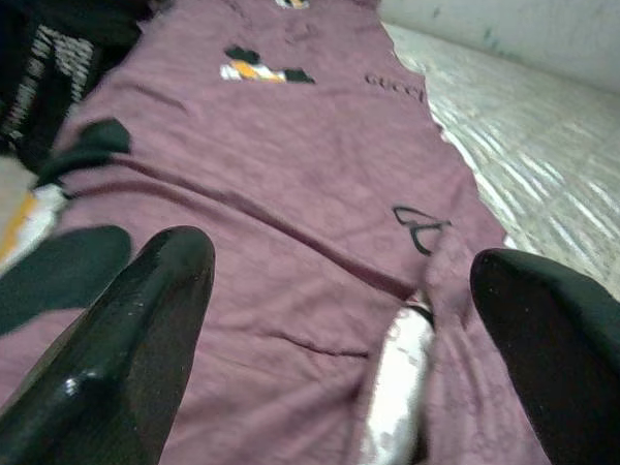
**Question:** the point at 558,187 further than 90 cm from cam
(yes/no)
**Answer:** no

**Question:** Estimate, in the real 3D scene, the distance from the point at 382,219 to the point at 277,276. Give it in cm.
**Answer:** 13

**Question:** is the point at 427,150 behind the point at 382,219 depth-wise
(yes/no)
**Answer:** yes

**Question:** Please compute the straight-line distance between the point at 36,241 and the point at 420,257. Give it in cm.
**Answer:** 27

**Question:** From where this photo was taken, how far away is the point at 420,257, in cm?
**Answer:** 32

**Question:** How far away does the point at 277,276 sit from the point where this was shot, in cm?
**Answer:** 27

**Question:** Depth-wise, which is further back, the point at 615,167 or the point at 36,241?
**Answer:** point at 615,167

